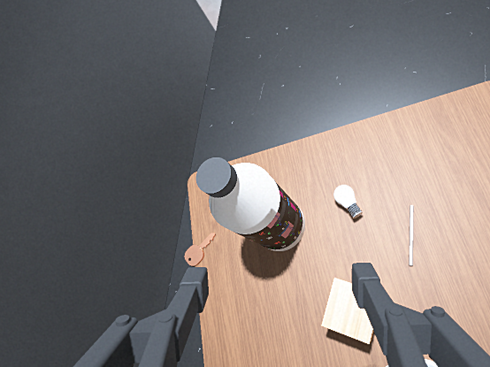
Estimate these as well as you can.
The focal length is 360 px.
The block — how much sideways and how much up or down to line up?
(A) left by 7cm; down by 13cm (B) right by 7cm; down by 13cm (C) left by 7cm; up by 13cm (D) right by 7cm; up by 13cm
B
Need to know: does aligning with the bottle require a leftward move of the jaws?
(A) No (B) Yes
B
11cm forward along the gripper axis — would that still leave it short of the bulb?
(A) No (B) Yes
B
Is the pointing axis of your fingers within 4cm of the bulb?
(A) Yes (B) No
B
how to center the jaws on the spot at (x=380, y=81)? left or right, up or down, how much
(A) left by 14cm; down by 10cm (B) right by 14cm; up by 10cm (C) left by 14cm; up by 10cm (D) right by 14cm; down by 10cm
B
